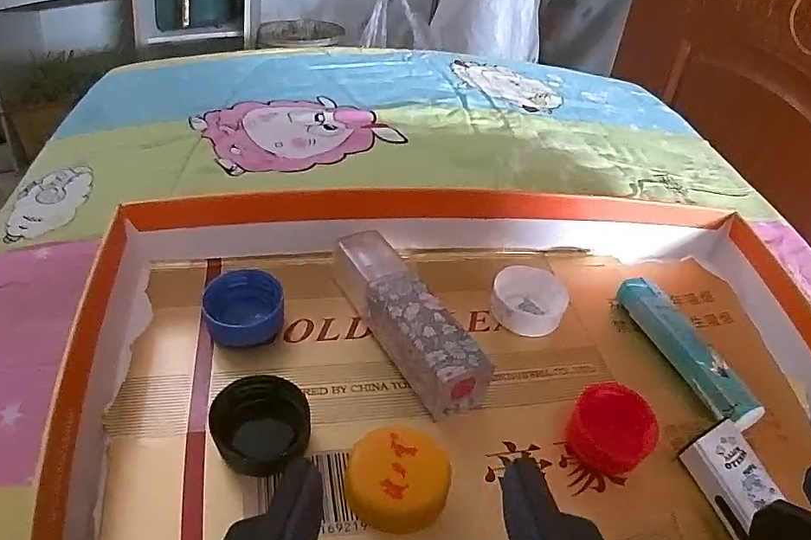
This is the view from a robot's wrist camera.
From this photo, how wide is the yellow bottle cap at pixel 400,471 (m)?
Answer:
0.028 meters
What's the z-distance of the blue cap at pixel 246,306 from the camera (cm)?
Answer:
18.7 centimeters
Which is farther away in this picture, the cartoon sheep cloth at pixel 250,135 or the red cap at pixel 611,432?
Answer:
The cartoon sheep cloth
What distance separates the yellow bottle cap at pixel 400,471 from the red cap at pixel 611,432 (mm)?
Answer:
70 millimeters
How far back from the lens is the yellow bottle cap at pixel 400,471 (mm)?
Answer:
140 millimeters
